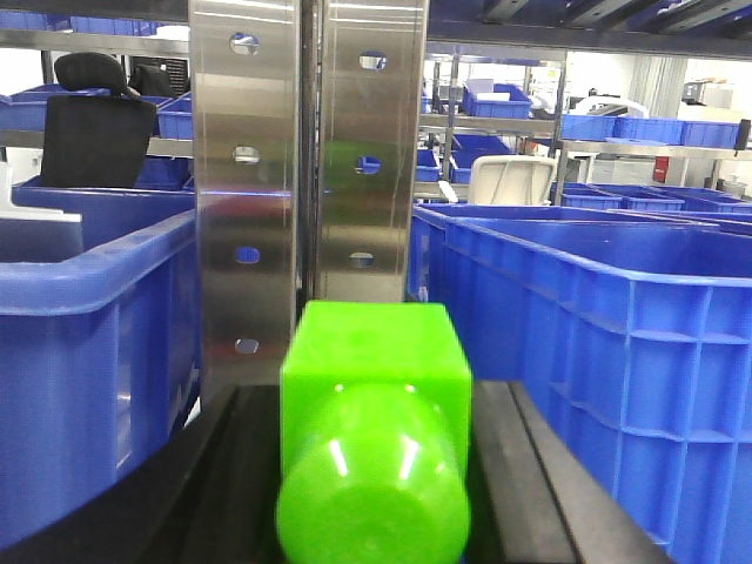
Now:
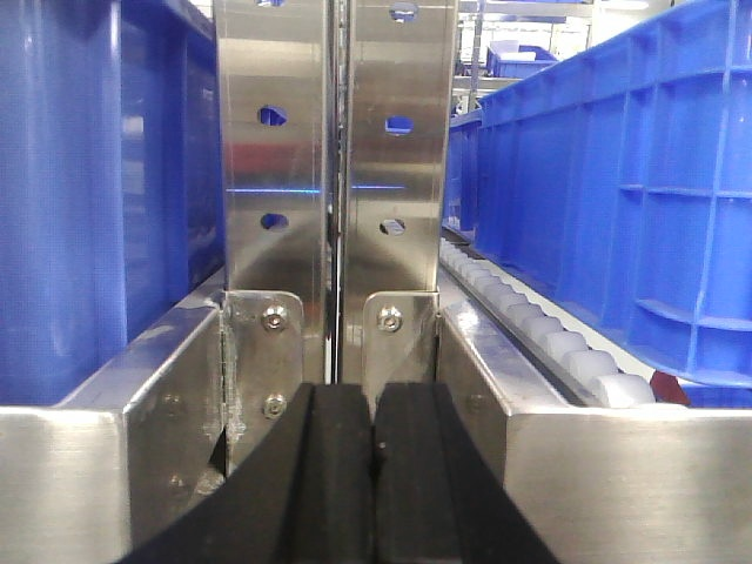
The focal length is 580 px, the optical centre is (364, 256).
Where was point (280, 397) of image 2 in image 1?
out of view
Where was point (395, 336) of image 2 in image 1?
hidden
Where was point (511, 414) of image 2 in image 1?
out of view
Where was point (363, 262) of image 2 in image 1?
hidden
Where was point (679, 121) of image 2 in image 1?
[594, 356]
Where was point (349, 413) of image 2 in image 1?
on the gripper
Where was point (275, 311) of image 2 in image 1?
hidden
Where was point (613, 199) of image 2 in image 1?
[546, 389]
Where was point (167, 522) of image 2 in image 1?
out of view
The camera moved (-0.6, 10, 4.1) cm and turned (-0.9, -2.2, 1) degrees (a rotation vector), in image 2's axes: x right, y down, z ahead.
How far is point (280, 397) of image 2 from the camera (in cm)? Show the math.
Match in image 1: out of view, so can't triangulate
Depth by eye ≈ 27.5 cm
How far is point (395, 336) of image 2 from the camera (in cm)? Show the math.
Match in image 1: hidden, so can't triangulate
Depth by eye ≈ 27.4 cm
